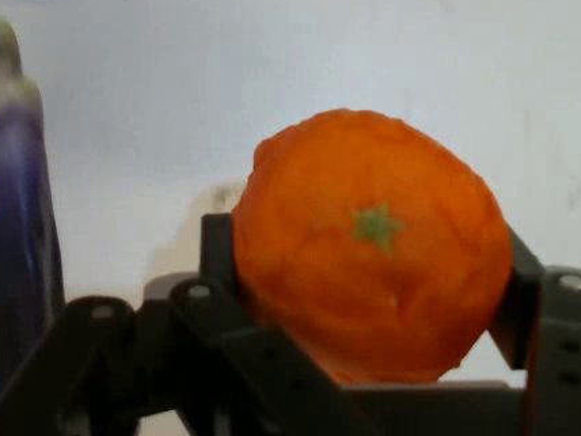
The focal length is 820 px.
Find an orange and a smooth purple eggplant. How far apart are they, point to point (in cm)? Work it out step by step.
Orange: at (375, 245), depth ≈ 14.2 cm
Smooth purple eggplant: at (10, 299), depth ≈ 25.7 cm
Gap across the image ≈ 9.6 cm
Depth gap = 25.7 - 14.2 = 11.5 cm
Distance = sqrt(gap across the image^2 + depth gap^2) = sqrt(9.6^2 + 11.5^2) = 15.0 cm
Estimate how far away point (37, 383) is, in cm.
11.2
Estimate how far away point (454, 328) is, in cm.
14.1
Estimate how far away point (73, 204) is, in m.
0.295
